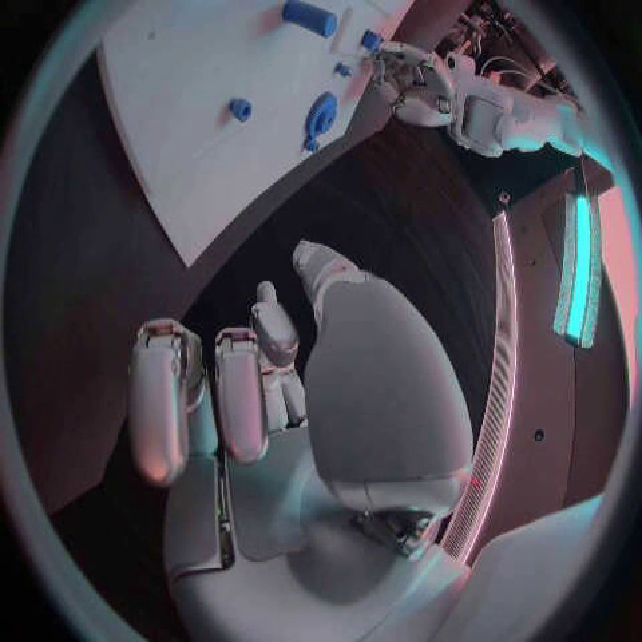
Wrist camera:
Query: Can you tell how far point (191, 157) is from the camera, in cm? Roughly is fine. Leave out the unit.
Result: 10
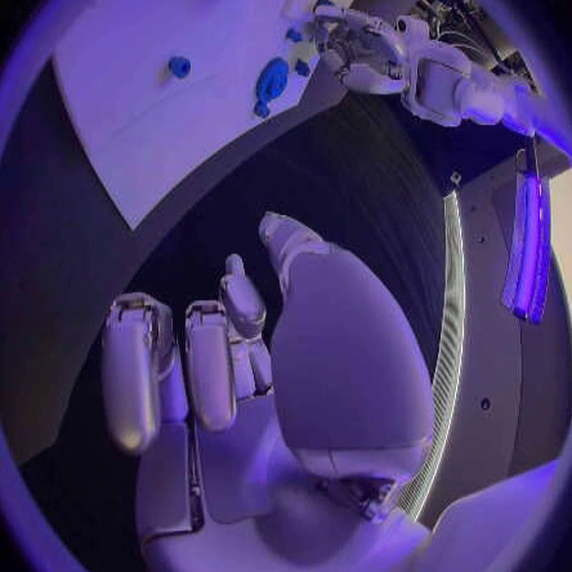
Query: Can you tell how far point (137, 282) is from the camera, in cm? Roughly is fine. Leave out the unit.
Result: 22
